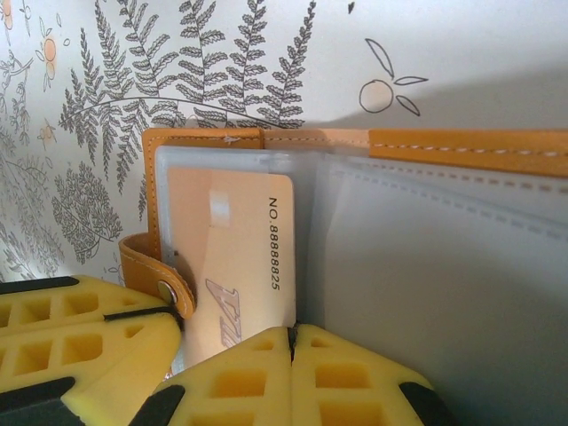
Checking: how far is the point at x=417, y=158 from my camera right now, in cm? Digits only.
7.1

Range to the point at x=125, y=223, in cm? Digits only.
16.0

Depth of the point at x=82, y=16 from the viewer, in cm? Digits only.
15.4

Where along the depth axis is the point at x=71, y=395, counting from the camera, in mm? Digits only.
89

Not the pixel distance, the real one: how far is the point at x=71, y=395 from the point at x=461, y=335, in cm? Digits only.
9.5

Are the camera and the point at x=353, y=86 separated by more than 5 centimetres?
yes

